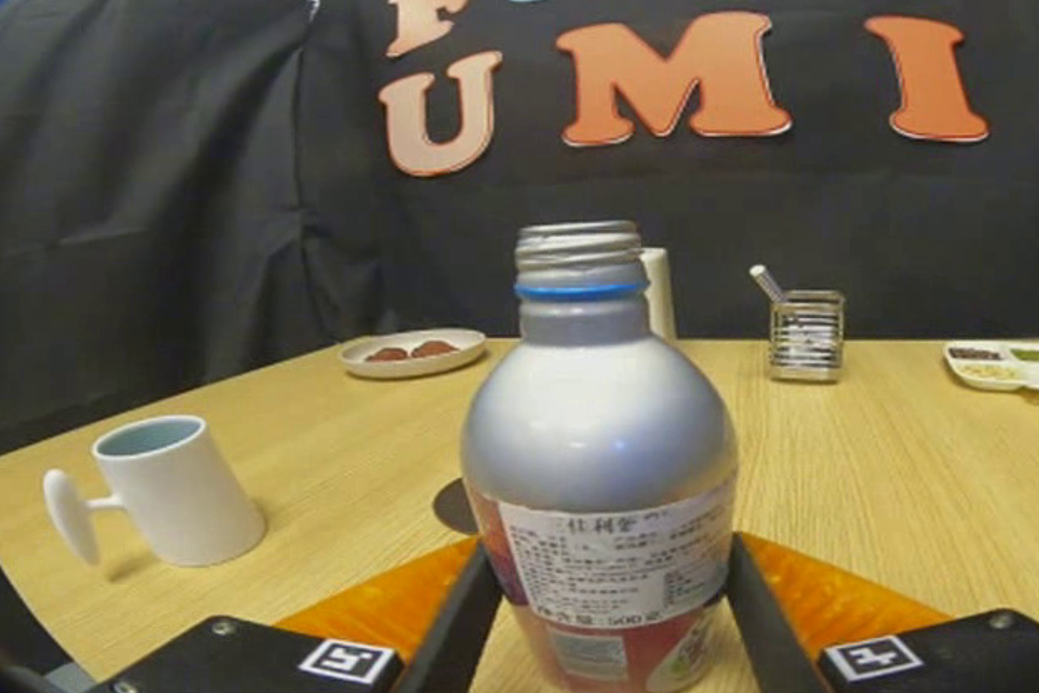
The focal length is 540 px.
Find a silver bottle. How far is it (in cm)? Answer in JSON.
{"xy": [601, 433], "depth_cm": 10.3}
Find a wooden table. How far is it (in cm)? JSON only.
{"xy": [1014, 497], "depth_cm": 24.9}
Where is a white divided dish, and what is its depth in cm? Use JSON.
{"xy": [1018, 367], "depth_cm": 45.5}
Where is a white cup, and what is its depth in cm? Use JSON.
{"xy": [177, 490], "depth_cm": 21.8}
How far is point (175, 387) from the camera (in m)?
0.788
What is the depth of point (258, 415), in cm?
54.3
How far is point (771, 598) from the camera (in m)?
0.107
